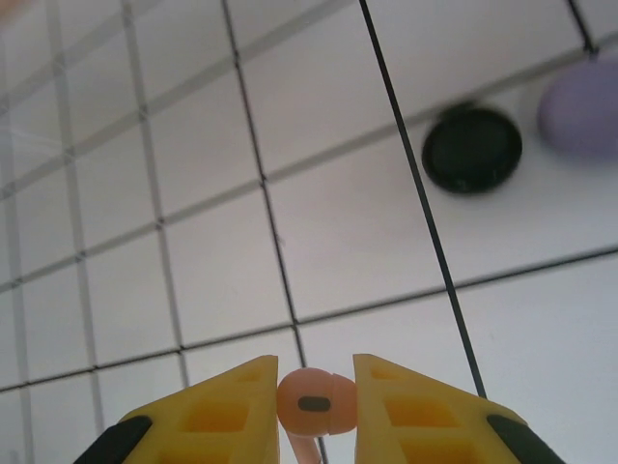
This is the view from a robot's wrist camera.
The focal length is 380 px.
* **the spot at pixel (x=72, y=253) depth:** 13.8 inches
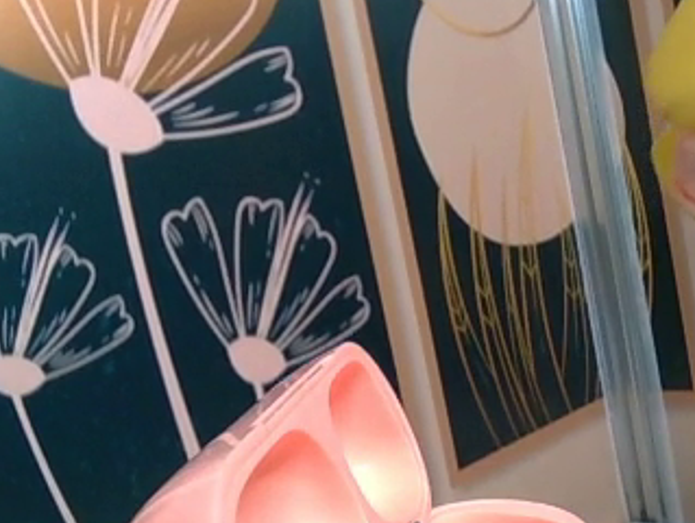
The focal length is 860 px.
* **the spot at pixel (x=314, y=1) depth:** 25.1 inches
